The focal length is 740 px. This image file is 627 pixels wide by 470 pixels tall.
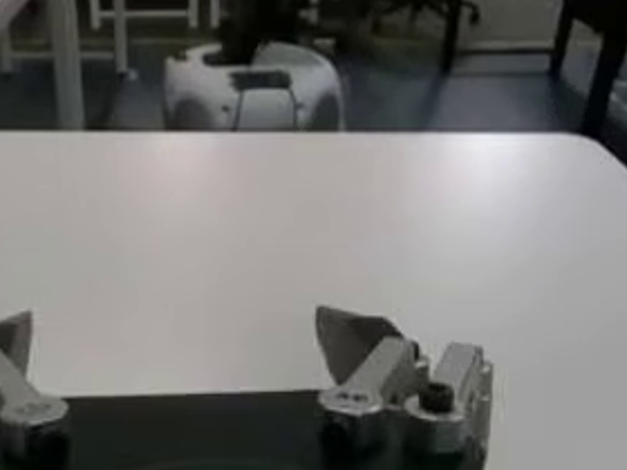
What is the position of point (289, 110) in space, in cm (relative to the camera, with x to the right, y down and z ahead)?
(-7.7, -37.0, 221.5)

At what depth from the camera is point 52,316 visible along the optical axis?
14.83 inches

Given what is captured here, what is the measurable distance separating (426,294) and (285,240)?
91 mm

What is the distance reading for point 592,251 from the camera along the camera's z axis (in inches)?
18.82

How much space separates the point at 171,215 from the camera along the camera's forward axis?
18.75 inches

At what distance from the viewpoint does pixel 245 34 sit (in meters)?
2.384

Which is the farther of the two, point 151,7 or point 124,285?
point 151,7

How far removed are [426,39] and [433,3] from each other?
0.277 m

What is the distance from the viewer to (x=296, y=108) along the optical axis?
2225mm

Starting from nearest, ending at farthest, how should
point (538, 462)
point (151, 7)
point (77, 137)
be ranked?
1. point (538, 462)
2. point (77, 137)
3. point (151, 7)

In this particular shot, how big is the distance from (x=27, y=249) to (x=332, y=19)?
352.3 centimetres

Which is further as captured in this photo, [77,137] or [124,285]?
[77,137]

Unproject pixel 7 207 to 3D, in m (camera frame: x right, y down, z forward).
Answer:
(-0.203, -0.018, 0.468)

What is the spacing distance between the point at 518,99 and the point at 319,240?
2712 mm

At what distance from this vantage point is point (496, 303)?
422mm

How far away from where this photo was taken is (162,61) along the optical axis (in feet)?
10.636

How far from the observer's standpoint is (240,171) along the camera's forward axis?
21.16 inches

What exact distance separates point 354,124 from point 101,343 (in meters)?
2.404

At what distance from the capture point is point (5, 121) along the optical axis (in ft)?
8.437

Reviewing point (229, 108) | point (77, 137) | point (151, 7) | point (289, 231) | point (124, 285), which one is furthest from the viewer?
point (151, 7)

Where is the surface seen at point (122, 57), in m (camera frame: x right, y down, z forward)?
(-0.826, -0.767, 3.095)

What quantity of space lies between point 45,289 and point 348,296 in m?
0.167

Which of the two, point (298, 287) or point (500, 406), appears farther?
point (298, 287)
